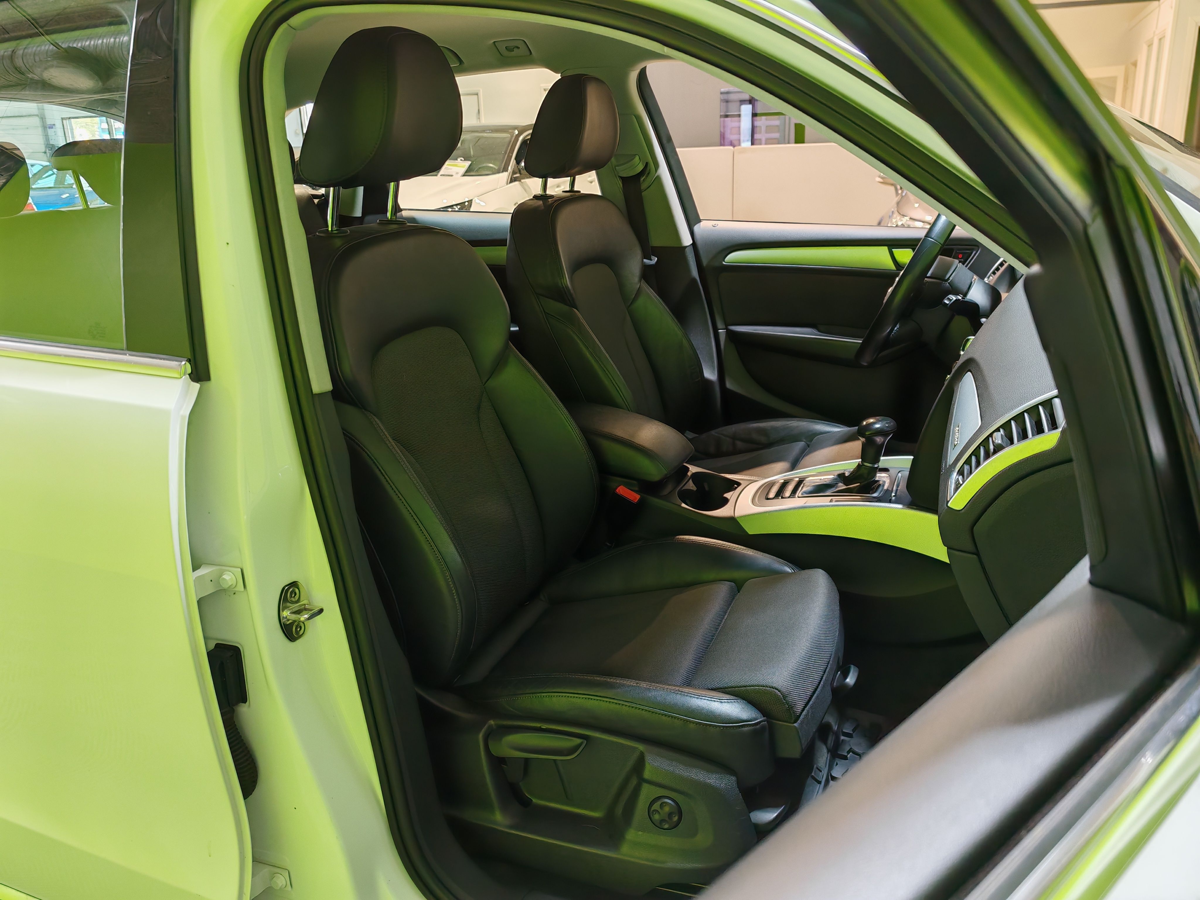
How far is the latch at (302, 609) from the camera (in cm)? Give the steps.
Edges: (283, 587), (311, 619)
Physical span ≈ 4.9 cm
Apparent span = √((311 - 283)² + (619 - 587)²) = 43 px
Focal length ≈ 940 px
Distance = focal length · physical span / apparent span = 940 · 4.9 / 43 = 107.1 cm
